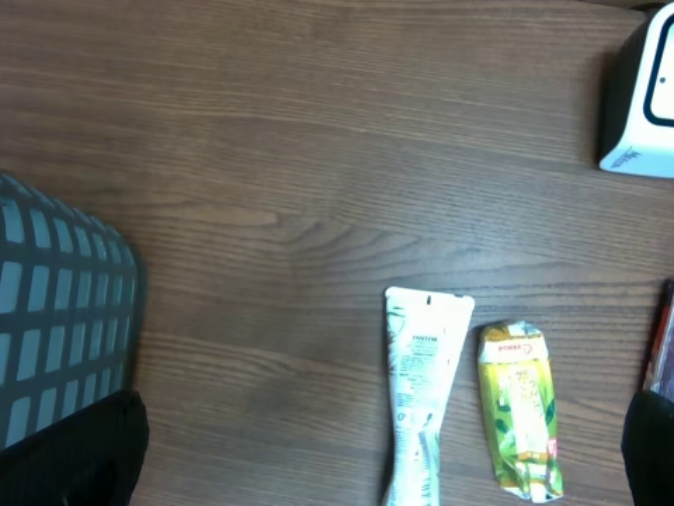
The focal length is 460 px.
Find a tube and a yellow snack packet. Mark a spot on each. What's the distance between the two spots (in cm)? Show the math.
Tube: at (427, 315), depth ≈ 38.8 cm
Yellow snack packet: at (514, 370), depth ≈ 36.5 cm
Gap in the image plane ≈ 7.9 cm
Depth gap = 38.8 − 36.5 = 2.3 cm
Straight-line distance = √(gap in the image plane² + depth gap²) = √(7.9² + 2.3²) = 8.2 cm
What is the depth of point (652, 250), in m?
0.417
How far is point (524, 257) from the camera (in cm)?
41.6
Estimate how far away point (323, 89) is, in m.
0.431
